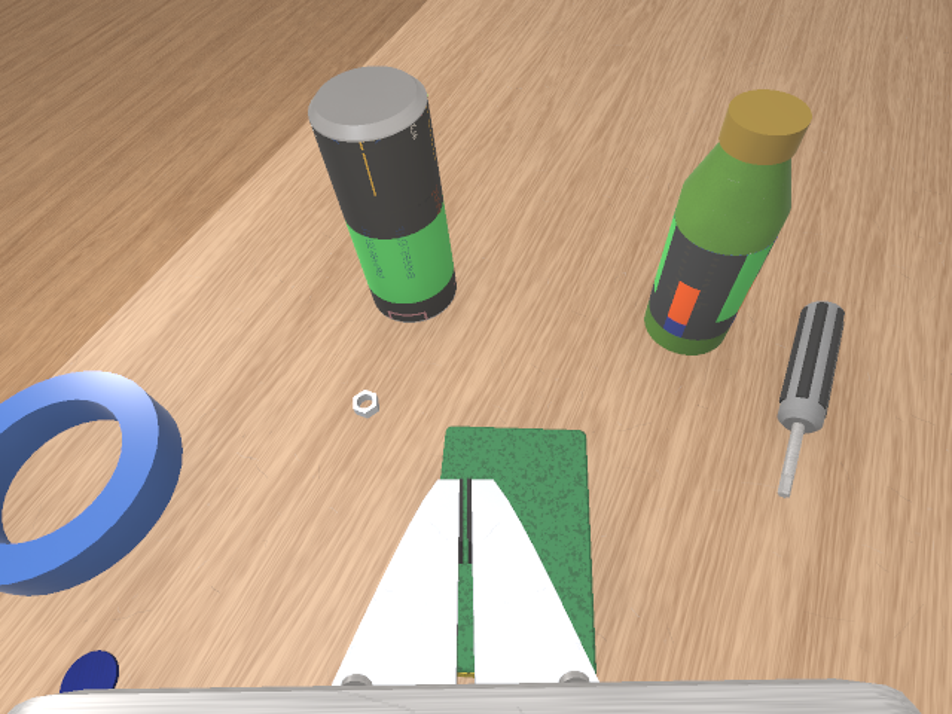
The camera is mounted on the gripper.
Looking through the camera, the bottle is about 23.3 centimetres away.
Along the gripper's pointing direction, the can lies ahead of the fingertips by 11.2 centimetres.
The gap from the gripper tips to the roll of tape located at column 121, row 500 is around 18.9 centimetres.
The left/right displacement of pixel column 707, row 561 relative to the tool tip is 10.9 centimetres right.
